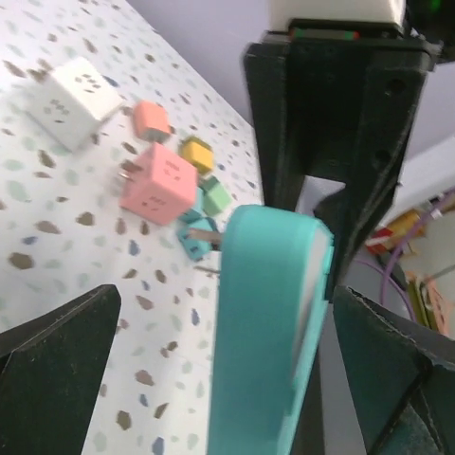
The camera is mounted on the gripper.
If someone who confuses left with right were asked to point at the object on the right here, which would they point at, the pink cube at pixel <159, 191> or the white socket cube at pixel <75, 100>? the white socket cube
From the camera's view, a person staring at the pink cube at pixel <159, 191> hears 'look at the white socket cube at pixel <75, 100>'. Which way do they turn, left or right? left
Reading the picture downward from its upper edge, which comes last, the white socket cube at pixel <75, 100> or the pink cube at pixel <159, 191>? the pink cube
